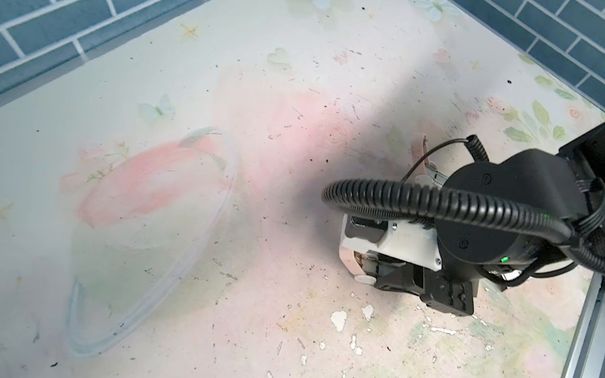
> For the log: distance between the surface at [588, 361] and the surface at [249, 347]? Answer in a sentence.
A straight line from the surface at [588, 361] to the surface at [249, 347] would be 41.7 cm long.
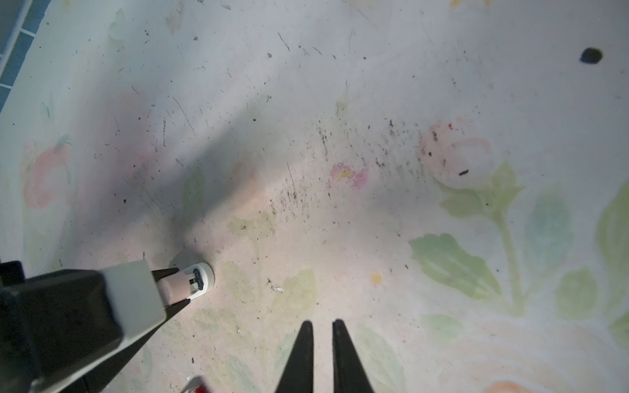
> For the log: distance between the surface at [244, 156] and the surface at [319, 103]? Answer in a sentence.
A straight line from the surface at [244, 156] to the surface at [319, 103] would be 7.7 cm long.
